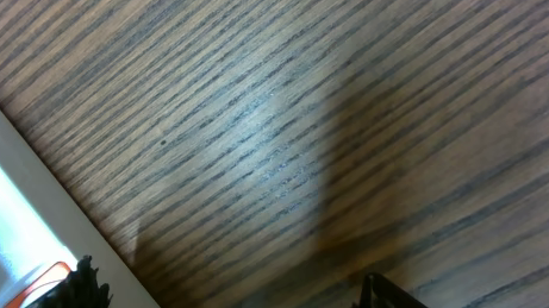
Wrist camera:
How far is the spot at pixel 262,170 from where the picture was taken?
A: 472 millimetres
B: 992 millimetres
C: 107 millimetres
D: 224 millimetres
C
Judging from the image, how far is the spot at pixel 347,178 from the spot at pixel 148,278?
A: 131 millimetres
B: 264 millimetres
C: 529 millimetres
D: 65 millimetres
D
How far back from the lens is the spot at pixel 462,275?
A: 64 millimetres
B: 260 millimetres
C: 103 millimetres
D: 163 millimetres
C
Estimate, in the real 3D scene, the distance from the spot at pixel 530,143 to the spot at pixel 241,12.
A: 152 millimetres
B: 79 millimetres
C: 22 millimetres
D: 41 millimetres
B
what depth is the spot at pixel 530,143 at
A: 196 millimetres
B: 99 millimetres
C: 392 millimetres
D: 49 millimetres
B
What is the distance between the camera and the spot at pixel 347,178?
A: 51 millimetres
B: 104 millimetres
B
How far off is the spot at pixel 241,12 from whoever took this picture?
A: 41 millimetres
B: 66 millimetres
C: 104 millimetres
C
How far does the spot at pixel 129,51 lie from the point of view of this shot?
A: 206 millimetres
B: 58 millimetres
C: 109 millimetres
C
